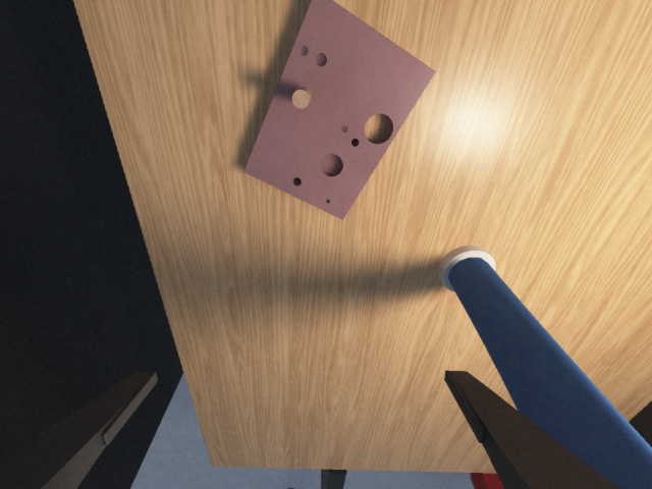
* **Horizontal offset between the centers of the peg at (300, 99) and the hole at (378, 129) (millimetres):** 102
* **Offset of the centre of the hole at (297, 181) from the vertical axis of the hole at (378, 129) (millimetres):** 128
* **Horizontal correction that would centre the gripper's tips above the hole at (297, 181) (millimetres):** 47
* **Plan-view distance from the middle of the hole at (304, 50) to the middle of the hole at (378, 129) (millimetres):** 124
